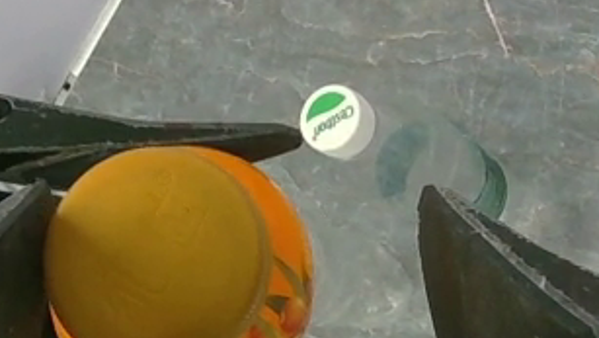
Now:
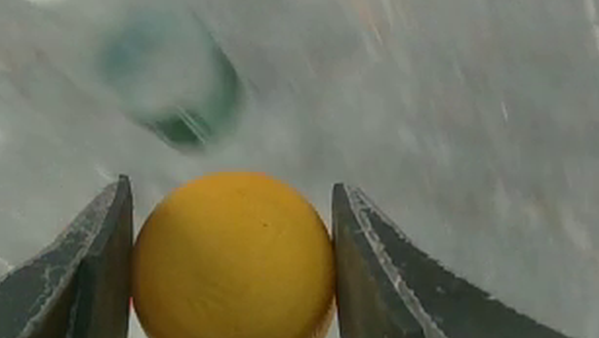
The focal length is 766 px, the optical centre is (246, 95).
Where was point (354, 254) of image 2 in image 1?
on the gripper
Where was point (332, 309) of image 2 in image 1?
on the gripper
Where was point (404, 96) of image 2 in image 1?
out of view
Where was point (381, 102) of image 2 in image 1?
out of view
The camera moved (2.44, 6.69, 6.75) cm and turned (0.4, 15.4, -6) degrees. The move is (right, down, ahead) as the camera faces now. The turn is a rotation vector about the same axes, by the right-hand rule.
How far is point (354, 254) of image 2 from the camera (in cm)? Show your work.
Same point in image 1: it moves with the camera, so can't triangulate
Estimated depth ≈ 11.1 cm
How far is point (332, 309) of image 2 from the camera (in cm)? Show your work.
Same point in image 1: it moves with the camera, so can't triangulate
Estimated depth ≈ 14.1 cm
